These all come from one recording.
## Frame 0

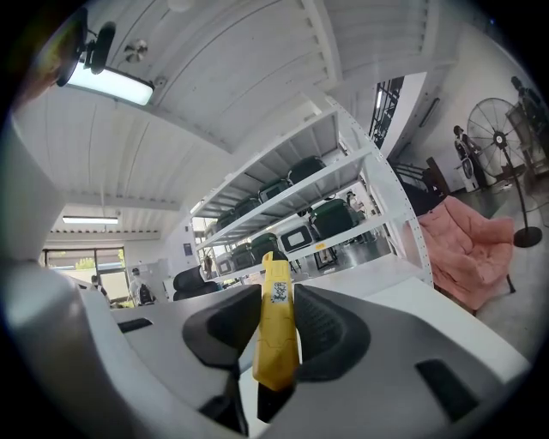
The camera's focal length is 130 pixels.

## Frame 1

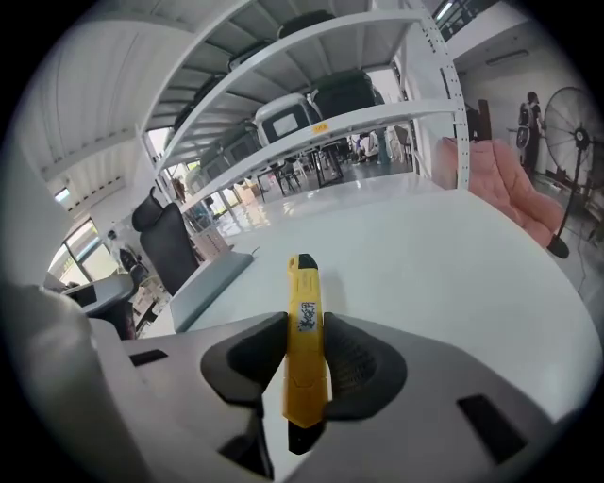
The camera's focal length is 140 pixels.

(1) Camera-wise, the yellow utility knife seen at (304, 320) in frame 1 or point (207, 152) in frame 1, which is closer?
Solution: The yellow utility knife seen at (304, 320) in frame 1.
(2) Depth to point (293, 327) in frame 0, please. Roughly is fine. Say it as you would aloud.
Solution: Nine centimetres.
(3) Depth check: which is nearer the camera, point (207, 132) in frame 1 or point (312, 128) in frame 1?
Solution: Point (312, 128) in frame 1.
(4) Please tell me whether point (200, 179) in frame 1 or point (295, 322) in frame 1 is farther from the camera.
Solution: Point (200, 179) in frame 1.
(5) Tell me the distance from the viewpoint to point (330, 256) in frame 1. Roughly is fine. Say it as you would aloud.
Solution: Twenty-four centimetres.
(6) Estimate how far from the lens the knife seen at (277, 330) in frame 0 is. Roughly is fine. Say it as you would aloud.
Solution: Eight centimetres.
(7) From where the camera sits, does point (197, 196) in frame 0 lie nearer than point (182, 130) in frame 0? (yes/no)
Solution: No.
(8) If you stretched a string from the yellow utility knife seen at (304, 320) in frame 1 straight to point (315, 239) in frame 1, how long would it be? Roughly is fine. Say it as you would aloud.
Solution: Twenty-two centimetres.
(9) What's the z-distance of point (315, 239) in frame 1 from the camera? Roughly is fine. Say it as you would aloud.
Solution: Thirty-one centimetres.
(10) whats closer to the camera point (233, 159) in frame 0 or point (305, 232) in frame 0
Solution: Point (305, 232) in frame 0.
